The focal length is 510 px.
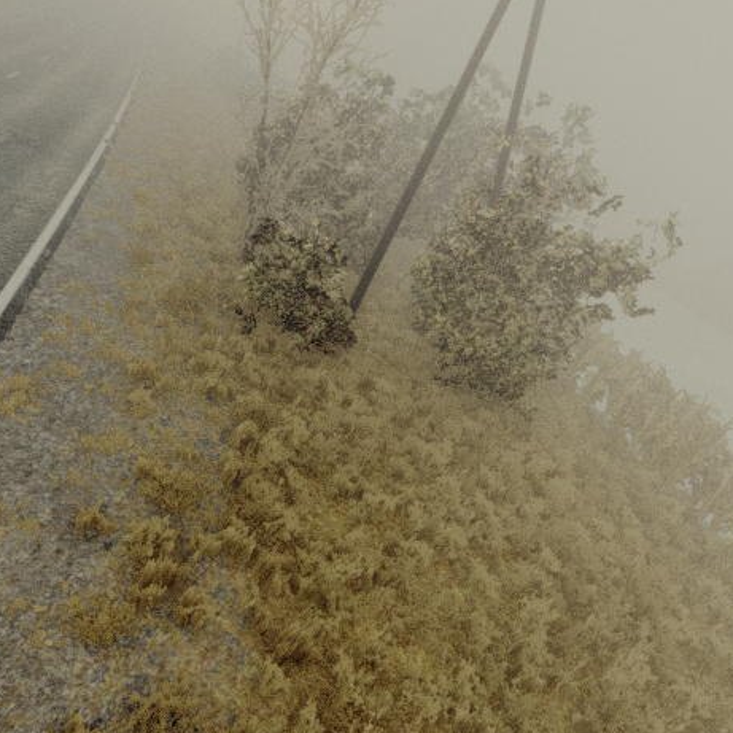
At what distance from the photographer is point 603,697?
21.8 feet

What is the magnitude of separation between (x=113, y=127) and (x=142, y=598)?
65.3ft

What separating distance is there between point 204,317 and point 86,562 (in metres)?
5.51

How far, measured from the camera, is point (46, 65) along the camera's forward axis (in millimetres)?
24135

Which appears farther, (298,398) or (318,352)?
(318,352)

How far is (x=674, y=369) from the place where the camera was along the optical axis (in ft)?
77.6

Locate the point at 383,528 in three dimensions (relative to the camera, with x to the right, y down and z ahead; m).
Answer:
(0.33, 2.48, 8.12)

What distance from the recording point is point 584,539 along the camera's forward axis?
28.2 ft

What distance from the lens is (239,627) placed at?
19.9 feet

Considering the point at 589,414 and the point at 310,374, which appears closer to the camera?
the point at 310,374

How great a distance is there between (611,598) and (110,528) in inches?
278

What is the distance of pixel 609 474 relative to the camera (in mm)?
11461

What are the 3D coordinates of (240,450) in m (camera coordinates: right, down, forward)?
(-1.91, 1.28, 8.39)

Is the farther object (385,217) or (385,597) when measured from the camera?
(385,217)

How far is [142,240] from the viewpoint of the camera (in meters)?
13.2

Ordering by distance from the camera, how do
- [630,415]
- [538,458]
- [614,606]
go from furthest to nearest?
[630,415]
[538,458]
[614,606]

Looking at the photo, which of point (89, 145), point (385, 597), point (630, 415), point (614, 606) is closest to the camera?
point (385, 597)

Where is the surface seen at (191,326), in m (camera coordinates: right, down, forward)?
(-3.45, -0.85, 10.70)

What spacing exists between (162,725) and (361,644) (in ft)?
7.32

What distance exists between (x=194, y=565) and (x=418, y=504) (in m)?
3.37
